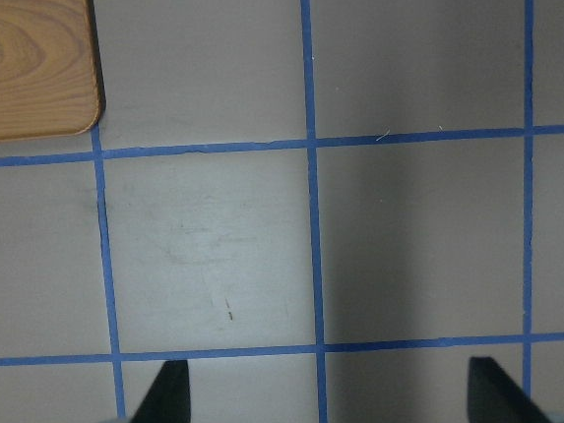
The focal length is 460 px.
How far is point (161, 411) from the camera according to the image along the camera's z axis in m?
0.12

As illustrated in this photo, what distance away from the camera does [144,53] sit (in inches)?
19.78

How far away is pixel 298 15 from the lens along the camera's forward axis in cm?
49.2

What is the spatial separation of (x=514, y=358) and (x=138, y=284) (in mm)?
448

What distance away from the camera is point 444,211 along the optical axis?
51.2 cm

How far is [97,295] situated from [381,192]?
0.35 meters

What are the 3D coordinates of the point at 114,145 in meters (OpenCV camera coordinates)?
(-0.188, -0.075, 0.516)

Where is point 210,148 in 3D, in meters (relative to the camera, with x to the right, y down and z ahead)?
(-0.081, -0.071, 0.512)

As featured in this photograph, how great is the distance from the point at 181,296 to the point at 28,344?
7.64 inches

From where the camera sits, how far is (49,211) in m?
0.53

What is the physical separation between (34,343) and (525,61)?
64.7 centimetres

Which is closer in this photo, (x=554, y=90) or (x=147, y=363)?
(x=554, y=90)

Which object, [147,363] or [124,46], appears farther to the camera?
[147,363]

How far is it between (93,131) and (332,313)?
342 mm

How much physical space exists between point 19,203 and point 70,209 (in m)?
0.06

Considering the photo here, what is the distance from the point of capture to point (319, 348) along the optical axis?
21.14 inches

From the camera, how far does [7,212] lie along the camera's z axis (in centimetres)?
52.9

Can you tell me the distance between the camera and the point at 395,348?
0.53 m

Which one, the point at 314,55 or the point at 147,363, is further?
the point at 147,363

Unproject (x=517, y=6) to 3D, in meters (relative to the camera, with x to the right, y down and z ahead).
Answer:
(0.255, -0.222, 0.482)

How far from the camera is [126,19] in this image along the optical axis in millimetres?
498
